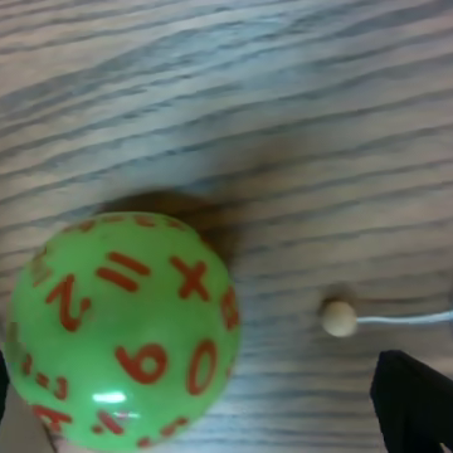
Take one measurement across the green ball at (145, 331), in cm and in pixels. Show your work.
True span: about 5.8 cm
Opposite edges: (6, 331), (239, 331)
Span in pixels = 239 - 6 = 233 px
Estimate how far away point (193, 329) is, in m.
0.094
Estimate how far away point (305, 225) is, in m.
0.142
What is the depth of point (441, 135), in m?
0.131
